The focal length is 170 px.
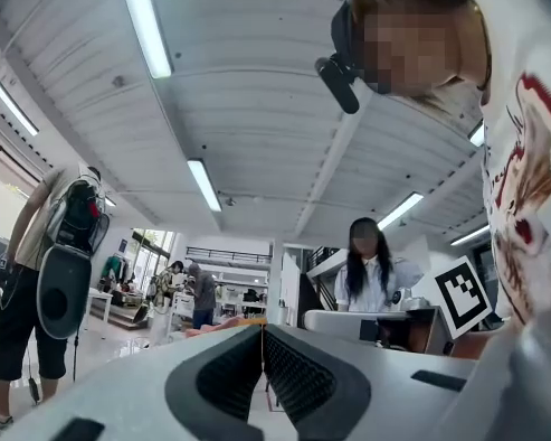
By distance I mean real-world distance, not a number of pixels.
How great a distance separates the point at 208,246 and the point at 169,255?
1.40 m

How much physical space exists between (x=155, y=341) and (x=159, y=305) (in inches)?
24.12

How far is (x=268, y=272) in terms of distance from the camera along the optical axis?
3900 millimetres

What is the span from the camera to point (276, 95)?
1.57 metres

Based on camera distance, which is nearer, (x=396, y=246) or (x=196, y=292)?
(x=196, y=292)

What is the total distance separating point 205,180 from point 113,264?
4.70 m

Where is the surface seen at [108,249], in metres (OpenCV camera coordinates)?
(-5.060, 0.713, 3.727)

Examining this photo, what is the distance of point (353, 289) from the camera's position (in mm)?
918

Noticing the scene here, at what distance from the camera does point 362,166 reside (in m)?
2.31

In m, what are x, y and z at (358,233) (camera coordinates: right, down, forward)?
(0.529, 0.073, 1.034)

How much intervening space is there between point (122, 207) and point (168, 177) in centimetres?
221.8

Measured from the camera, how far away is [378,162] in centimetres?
221.0

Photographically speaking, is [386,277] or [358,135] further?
[358,135]

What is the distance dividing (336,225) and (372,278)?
3.16 m

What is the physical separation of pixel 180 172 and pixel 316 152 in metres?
2.16

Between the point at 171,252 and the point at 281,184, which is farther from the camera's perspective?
the point at 171,252

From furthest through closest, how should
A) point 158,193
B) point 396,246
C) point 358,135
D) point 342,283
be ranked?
point 396,246
point 158,193
point 358,135
point 342,283

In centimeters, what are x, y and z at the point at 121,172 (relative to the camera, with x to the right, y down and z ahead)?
(-285.2, -100.0, 244.3)

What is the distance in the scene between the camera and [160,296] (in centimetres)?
209.0

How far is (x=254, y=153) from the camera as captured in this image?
2279 millimetres

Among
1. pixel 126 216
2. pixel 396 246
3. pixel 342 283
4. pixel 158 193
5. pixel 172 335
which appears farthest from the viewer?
pixel 396 246

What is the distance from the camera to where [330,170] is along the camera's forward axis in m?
2.21

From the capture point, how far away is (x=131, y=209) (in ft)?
11.50
